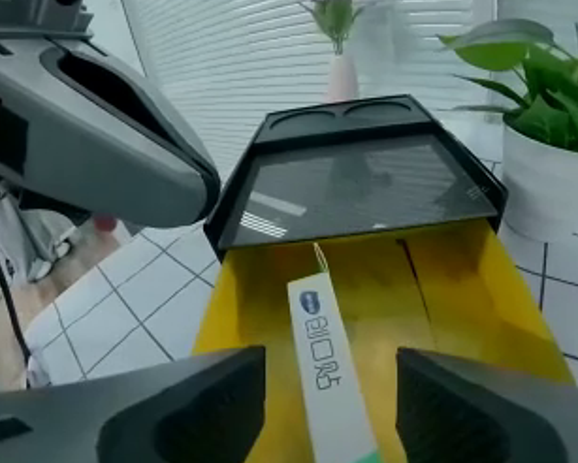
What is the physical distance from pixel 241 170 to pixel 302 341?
0.191 m

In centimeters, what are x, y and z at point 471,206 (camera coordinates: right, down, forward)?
(12.5, -1.6, 17.1)

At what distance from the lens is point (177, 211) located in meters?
0.099

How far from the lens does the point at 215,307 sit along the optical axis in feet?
0.597

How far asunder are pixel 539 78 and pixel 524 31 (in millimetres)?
42

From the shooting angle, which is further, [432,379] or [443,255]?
[443,255]

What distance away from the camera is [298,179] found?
25.0cm

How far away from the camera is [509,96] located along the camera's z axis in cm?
17.8

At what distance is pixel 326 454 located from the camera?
0.263 feet

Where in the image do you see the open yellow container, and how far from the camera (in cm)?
(462, 277), 19.6 cm

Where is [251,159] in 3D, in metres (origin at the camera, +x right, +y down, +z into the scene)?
(-0.040, -0.076, 0.293)

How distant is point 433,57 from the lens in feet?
1.375

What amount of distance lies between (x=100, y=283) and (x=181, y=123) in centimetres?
26.5

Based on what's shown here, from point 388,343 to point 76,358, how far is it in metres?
0.267

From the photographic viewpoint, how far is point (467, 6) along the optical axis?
0.328 m

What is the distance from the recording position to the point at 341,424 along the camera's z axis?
8.6 centimetres

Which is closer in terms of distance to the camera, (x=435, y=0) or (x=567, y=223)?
(x=567, y=223)

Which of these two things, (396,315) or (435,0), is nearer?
(396,315)
